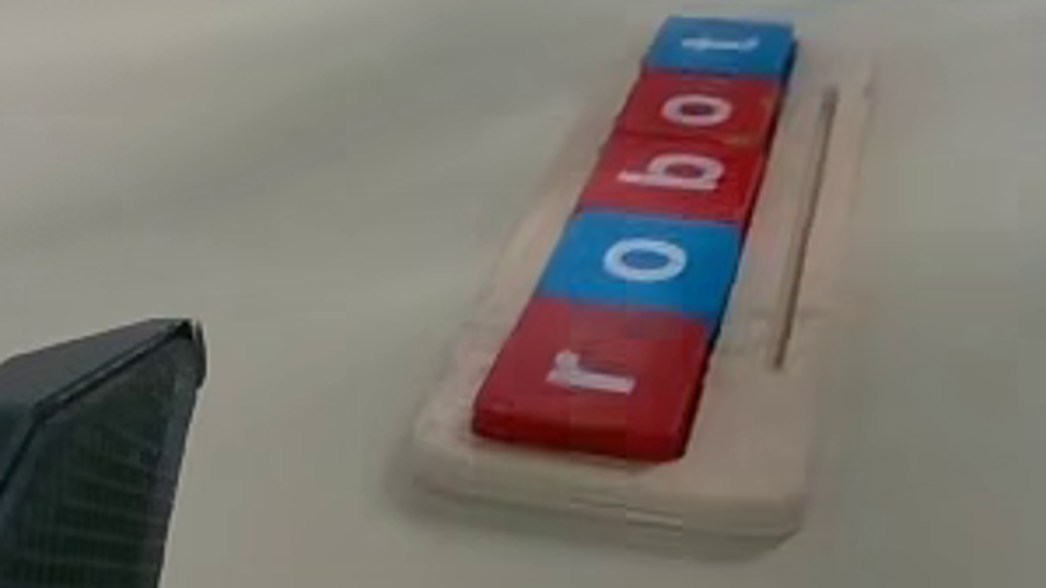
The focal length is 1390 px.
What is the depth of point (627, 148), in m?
0.304
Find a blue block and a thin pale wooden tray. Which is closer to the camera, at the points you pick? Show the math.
Blue block: pixel (634, 264), depth ≈ 26.3 cm
Thin pale wooden tray: pixel (736, 484), depth ≈ 21.8 cm
Compare the depths: 21.8 < 26.3
Answer: thin pale wooden tray
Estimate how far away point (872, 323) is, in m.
0.261
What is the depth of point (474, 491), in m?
0.227
